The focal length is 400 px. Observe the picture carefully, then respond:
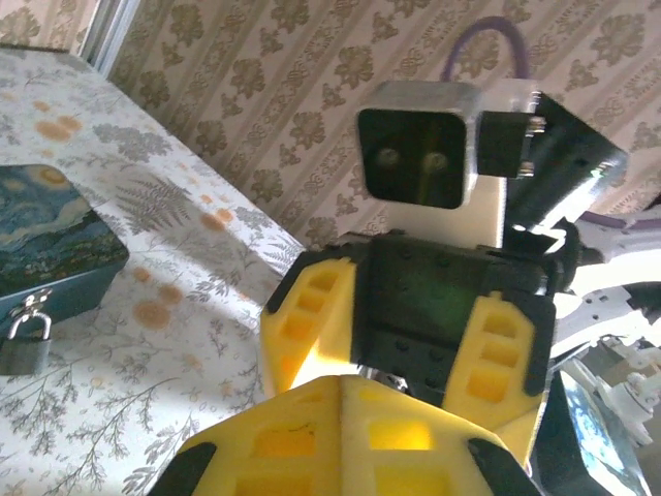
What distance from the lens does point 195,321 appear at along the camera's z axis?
1.529 feet

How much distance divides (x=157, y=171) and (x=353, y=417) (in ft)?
2.09

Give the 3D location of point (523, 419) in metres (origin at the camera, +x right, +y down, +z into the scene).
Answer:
(0.052, 0.047, 0.110)

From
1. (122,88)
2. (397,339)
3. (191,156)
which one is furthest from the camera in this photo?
(122,88)

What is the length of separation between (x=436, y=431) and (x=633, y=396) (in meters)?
1.34

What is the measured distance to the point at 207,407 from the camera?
15.71 inches

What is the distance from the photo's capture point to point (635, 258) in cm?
32.8

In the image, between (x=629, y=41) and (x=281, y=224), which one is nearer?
(x=629, y=41)

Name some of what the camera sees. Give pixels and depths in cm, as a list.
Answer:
- blue painted tin (52, 238): 33.2 cm

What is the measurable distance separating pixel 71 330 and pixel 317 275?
0.32m

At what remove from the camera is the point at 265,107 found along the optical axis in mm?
730

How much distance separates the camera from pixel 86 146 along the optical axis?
55.7cm

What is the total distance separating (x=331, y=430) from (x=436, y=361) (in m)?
0.12

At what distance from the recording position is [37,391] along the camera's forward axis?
0.32m

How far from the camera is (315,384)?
8.4 cm

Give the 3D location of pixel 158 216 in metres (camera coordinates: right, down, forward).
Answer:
(-0.241, -0.044, 0.551)

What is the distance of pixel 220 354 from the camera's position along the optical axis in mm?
455

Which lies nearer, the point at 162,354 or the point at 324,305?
the point at 324,305
